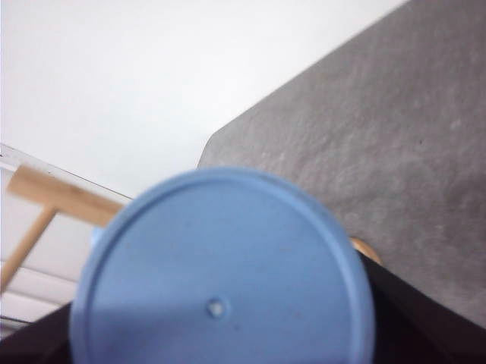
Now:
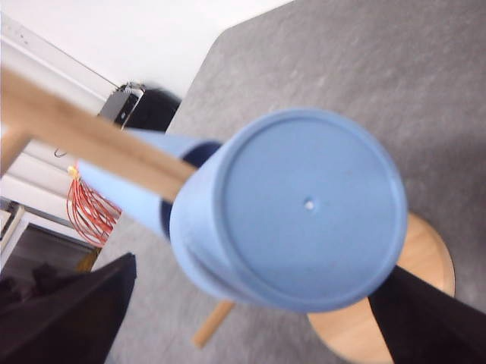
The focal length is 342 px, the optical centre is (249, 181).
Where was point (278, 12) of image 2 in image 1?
[248, 113]
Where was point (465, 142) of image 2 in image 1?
[376, 175]
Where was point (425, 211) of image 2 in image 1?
[359, 233]
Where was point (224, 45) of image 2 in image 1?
[213, 145]
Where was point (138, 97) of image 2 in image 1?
hidden
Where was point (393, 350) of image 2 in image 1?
on the gripper
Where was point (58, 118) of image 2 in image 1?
[71, 196]
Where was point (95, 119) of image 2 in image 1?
[94, 194]
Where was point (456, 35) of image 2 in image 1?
[361, 103]
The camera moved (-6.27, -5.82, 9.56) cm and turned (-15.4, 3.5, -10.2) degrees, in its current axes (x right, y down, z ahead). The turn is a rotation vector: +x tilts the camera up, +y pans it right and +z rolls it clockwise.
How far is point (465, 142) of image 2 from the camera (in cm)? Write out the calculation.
Match in image 1: (376, 175)
Lens distortion: small
Corrected for the turn = (376, 175) rotated by (15.4, -3.5, 10.2) degrees = (364, 103)
Shift in x = 364 - 465 = -101 px
Pixels from centre = 364 - 249 = 115 px
Depth = (focal length * move right - pixels from centre * move ahead) / shift = (342 * (-6.27) - 115 * 9.56) / (-101) = (-2144.34 - 1099.4) / (-101) = -3243.74 / (-101) = 32.1 cm
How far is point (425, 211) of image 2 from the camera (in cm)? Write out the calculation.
Match in image 1: (359, 233)
Lens distortion: small
Corrected for the turn = (359, 233) rotated by (15.4, -3.5, 10.2) degrees = (333, 157)
Shift in x = 333 - 425 = -92 px
Pixels from centre = 333 - 249 = 84 px
Depth = (focal length * move right - pixels from centre * move ahead) / shift = (342 * (-6.27) - 84 * 9.56) / (-92) = (-2144.34 - 803.04) / (-92) = -2947.38 / (-92) = 32.0 cm
